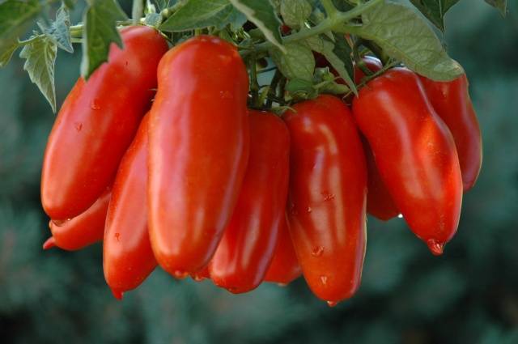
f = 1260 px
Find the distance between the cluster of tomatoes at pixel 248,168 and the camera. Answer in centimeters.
Roughly 61.7 cm.
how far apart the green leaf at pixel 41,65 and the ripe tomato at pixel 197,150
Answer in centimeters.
I get 13.5 cm.
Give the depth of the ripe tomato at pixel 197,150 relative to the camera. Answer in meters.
0.565 m.
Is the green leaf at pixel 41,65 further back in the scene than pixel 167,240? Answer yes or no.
Yes.
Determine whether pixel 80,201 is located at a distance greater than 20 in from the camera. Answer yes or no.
Yes.
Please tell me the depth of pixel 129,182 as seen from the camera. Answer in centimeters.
It's 60.3 cm away.
